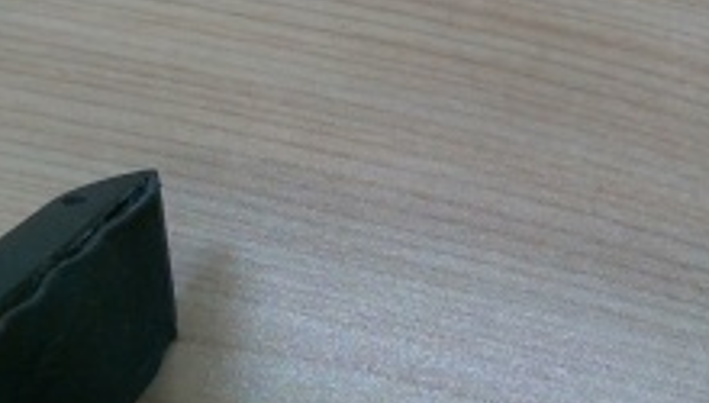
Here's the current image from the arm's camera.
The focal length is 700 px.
Operator: I need to know: is pixel (285, 314) over 20 cm from the camera? (yes/no)
Robot: No.
Operator: ok so pixel (607, 24) and pixel (133, 175), which one is further away from the camera in this shot
Robot: Pixel (607, 24).
Operator: Report the point-to-point distance between pixel (607, 24) and pixel (133, 175).
Robot: 7.7 cm.
Operator: the camera and pixel (507, 172) less than 6 cm apart? (yes/no)
Robot: No.
Operator: How far is pixel (704, 185) from where the picture was taken?
Robot: 9.8 cm.
Operator: Find the distance between pixel (362, 159) and pixel (294, 314).
Robot: 2.5 cm.
Operator: Checking: how far is pixel (294, 314) from my camera right now?
Robot: 9.9 cm.
